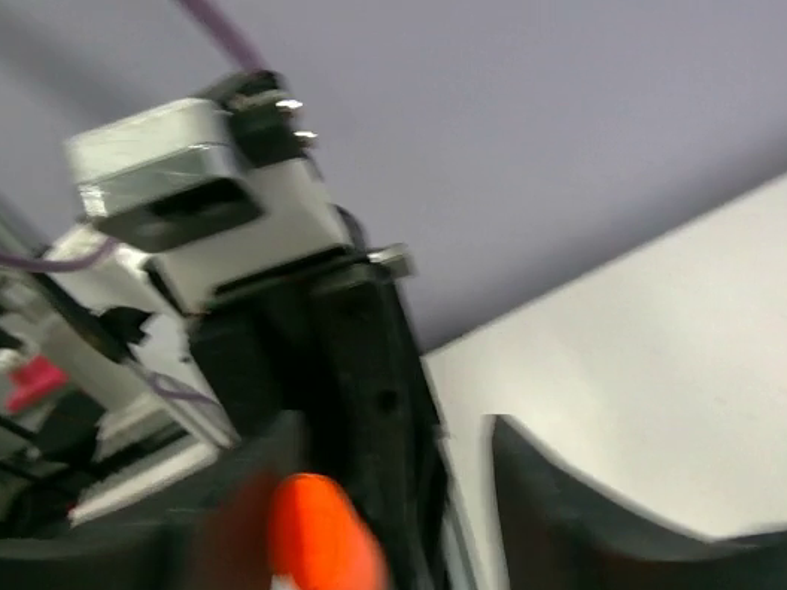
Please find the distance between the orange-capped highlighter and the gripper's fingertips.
approximately 3.8 centimetres
